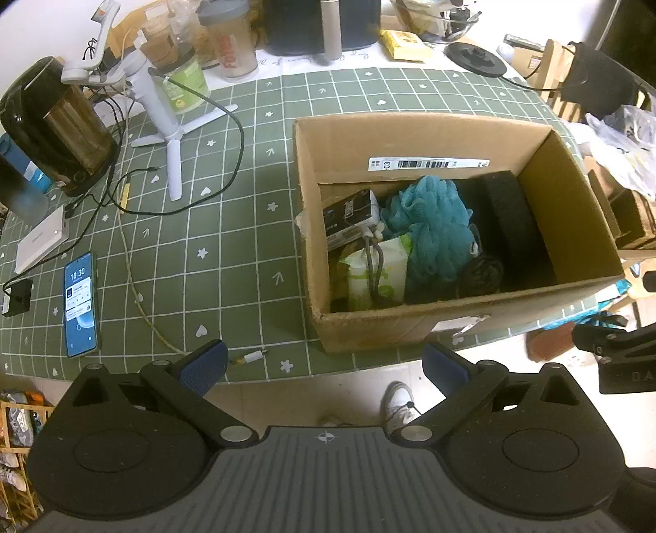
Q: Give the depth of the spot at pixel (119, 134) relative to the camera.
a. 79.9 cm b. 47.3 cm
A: b.
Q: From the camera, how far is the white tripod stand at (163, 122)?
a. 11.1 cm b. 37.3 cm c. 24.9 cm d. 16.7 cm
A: b.
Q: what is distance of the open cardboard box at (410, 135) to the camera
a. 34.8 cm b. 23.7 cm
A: b.
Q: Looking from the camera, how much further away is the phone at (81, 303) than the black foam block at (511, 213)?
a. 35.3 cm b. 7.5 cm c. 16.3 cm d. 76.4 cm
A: b.
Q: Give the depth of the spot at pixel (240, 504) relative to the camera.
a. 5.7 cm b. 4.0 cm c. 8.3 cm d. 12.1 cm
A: b.
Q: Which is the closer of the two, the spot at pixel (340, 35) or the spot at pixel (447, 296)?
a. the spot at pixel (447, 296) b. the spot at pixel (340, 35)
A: a.
